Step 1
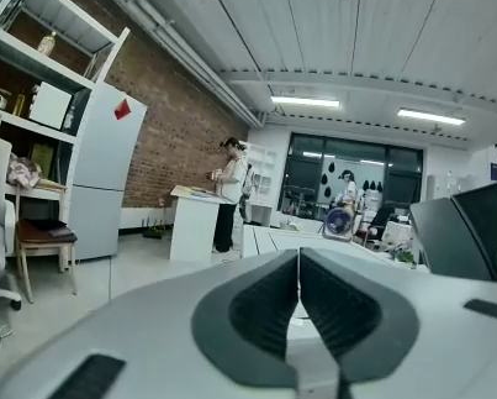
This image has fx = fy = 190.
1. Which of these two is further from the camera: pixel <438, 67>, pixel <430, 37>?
pixel <438, 67>
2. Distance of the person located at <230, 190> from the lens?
2.5 m
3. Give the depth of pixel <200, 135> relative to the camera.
3.4 m
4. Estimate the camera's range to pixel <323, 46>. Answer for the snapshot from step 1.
1.8 m
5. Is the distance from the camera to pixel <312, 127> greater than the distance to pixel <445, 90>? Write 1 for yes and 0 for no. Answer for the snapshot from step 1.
1
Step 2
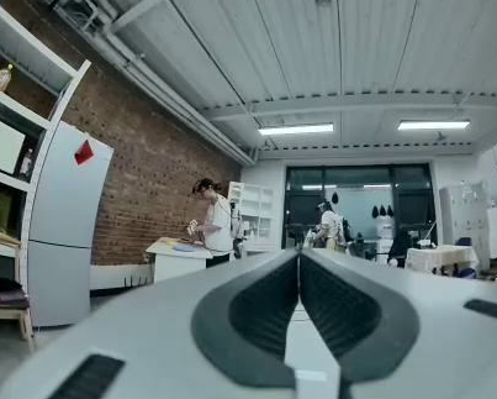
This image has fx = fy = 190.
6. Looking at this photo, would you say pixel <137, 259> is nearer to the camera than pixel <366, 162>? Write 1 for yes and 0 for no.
1
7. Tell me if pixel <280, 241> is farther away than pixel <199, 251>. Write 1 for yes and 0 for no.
1
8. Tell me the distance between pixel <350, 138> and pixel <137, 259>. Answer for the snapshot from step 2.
4.3 m
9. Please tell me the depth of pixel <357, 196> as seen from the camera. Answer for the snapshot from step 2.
3.8 m
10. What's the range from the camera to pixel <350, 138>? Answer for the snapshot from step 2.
3.3 m
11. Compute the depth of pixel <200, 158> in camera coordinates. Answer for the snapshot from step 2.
3.5 m
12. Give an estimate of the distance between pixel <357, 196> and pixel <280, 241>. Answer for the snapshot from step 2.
2.0 m
